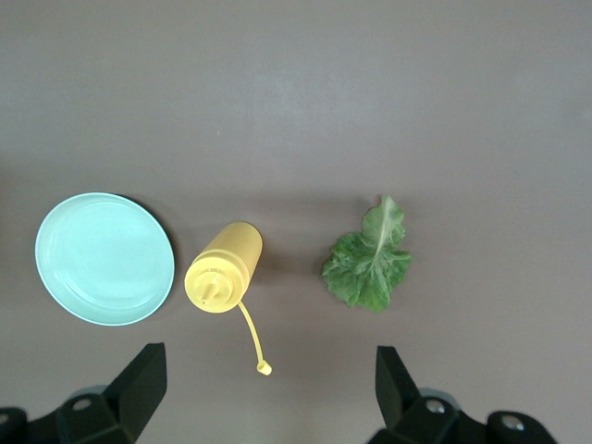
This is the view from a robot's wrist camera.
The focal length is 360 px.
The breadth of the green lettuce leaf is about 10.7 cm.
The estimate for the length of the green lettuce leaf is 16.0 cm.
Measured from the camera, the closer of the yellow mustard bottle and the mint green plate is the yellow mustard bottle.
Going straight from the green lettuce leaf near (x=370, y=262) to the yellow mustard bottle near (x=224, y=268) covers 23.1 cm.
